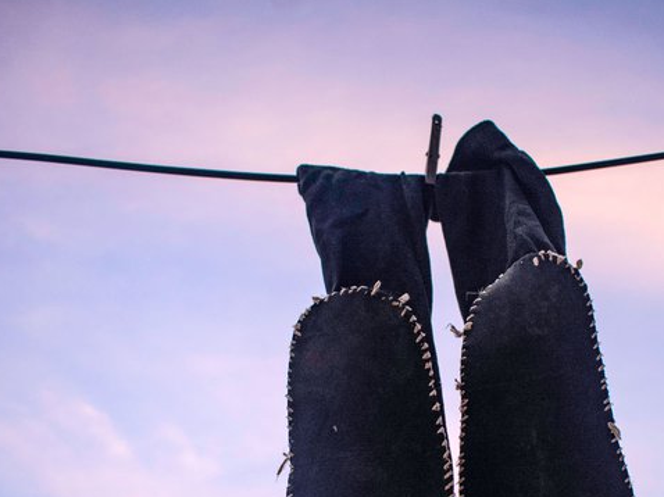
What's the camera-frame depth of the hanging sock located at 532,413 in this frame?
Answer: 25.1 inches
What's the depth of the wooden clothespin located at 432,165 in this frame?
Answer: 30.7 inches
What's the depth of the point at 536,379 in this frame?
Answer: 25.2 inches
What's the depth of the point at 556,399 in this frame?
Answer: 25.1 inches
